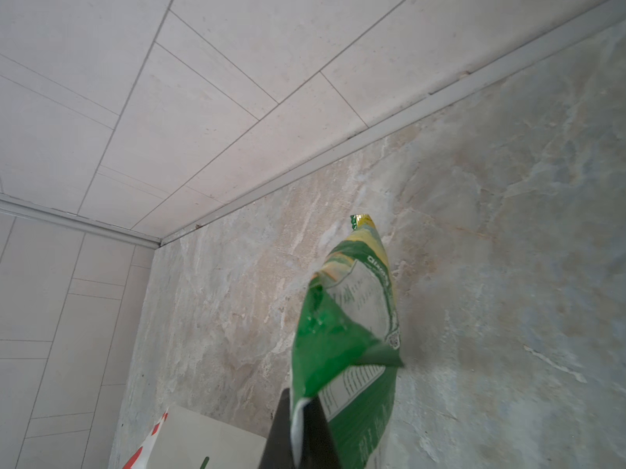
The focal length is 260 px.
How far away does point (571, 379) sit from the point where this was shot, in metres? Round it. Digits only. 0.14
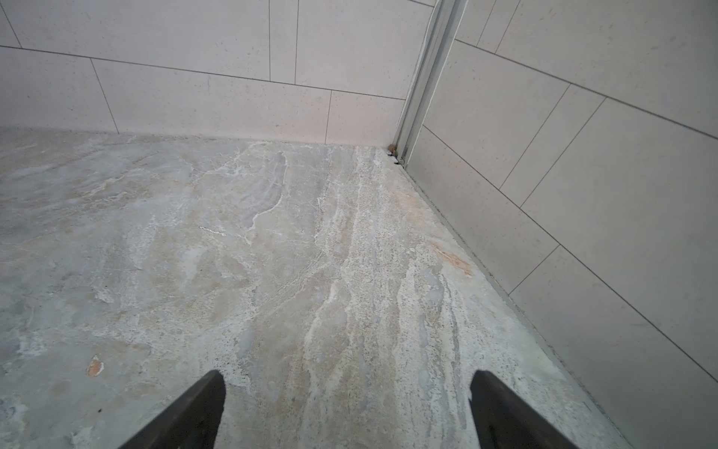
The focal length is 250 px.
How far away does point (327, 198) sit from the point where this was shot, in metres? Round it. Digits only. 0.33
